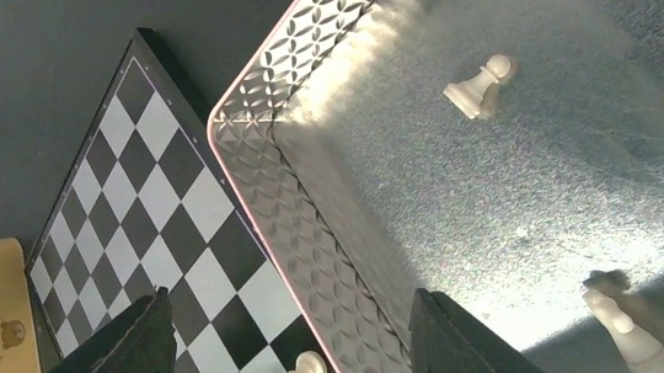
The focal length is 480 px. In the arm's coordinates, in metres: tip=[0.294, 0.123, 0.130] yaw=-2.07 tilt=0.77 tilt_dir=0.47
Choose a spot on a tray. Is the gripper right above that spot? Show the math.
Tray: pixel (376, 193)
Spot straight below the gripper: (482, 225)
Offset right in the picture ≈ -0.045 m
Offset up in the picture ≈ 0.008 m
Picture right, in the arm's axes = (cos(yaw), sin(yaw)) = (cos(-2.07), sin(-2.07)) = (-0.479, -0.878)
Picture up, in the arm's axes = (-sin(yaw), cos(yaw)) = (0.878, -0.479)
Move = offset right × picture right + offset up × picture up = -0.045 × (-0.479, -0.878) + 0.008 × (0.878, -0.479) = (0.029, 0.036) m
Goal = tip + move = (0.294, 0.123) + (0.029, 0.036) = (0.323, 0.159) m
Length of the move = √(0.029² + 0.036²) = 0.046 m
Lined up (within 0.02 m)? 0.046 ≥ 0.02, so no
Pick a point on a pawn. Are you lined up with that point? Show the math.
Pawn: pixel (311, 368)
Spot straight below the gripper: (482, 225)
Offset right in the picture ≈ -0.069 m
Offset up in the picture ≈ -0.072 m
Picture right, in the arm's axes = (cos(yaw), sin(yaw)) = (cos(-2.07), sin(-2.07)) = (-0.479, -0.878)
Picture up, in the arm's axes = (-sin(yaw), cos(yaw)) = (0.878, -0.479)
Move = offset right × picture right + offset up × picture up = -0.069 × (-0.479, -0.878) + (-0.072) × (0.878, -0.479) = (-0.030, 0.095) m
Goal = tip + move = (0.294, 0.123) + (-0.030, 0.095) = (0.264, 0.218) m
Length of the move = √((-0.030)² + 0.095²) = 0.100 m
Lined up (within 0.02 m)? 0.100 ≥ 0.02, so no
